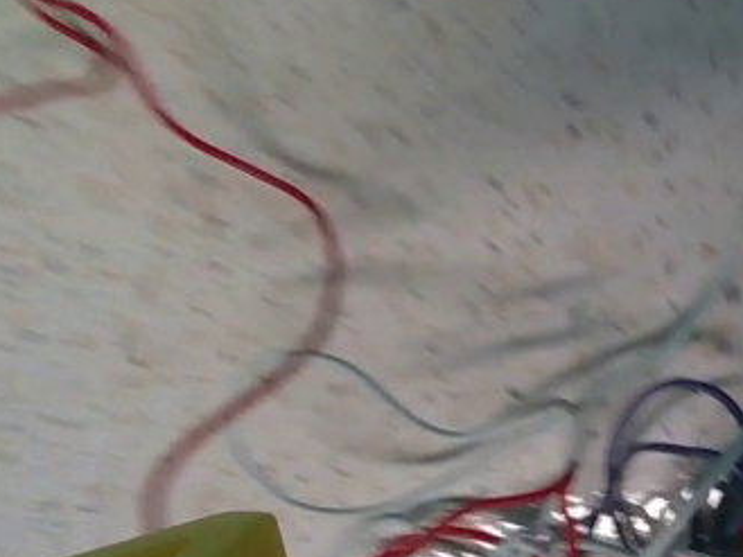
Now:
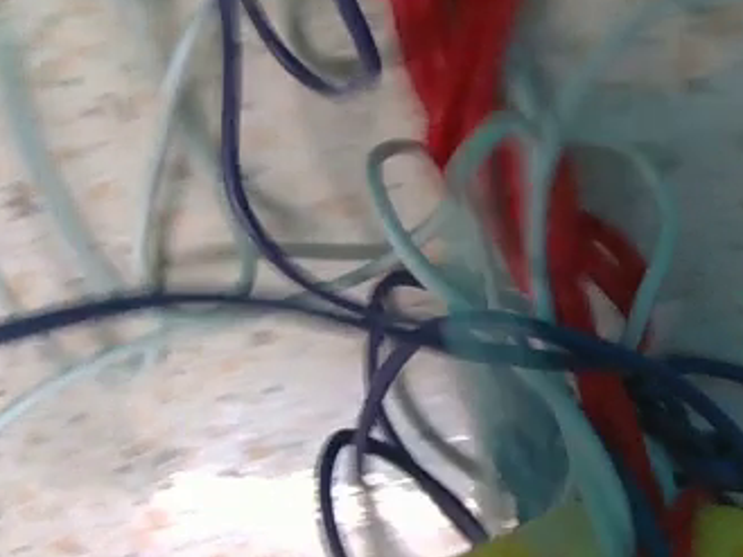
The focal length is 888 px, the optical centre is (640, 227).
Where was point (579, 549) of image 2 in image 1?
on the gripper
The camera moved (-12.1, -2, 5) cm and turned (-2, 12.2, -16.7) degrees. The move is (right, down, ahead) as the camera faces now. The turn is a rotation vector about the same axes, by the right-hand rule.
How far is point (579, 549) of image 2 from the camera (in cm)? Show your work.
In image 1: it moves with the camera, so can't triangulate
Estimated depth ≈ 8.1 cm
